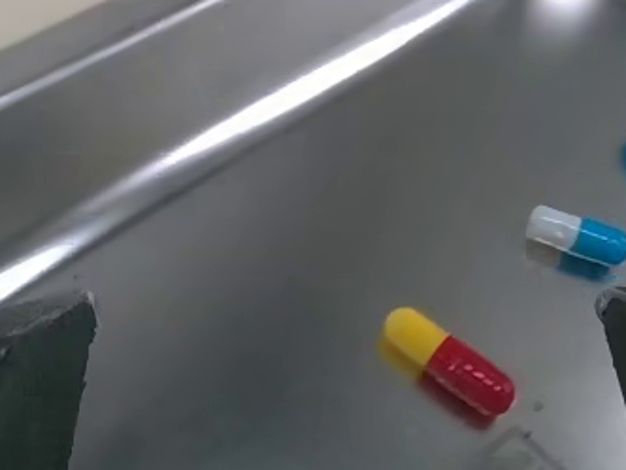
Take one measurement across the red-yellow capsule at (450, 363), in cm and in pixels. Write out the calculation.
Physical size ~ 2.4 cm
Edge pixels: (387, 319), (509, 404)
Size in pixels = sqrt((509 - 387)**2 + (404 - 319)**2) = 149 px
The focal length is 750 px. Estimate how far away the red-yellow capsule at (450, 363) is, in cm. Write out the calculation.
Depth = focal length * physical size / size in pixels = 750 * 2.4 / 149 = 12.1 cm
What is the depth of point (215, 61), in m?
0.147
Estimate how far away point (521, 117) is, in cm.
16.4
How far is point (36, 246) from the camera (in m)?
0.131
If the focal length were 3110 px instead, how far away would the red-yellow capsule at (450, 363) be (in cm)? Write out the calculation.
Depth = focal length * physical size / size in pixels = 3110 * 2.4 / 149 = 50.1 cm
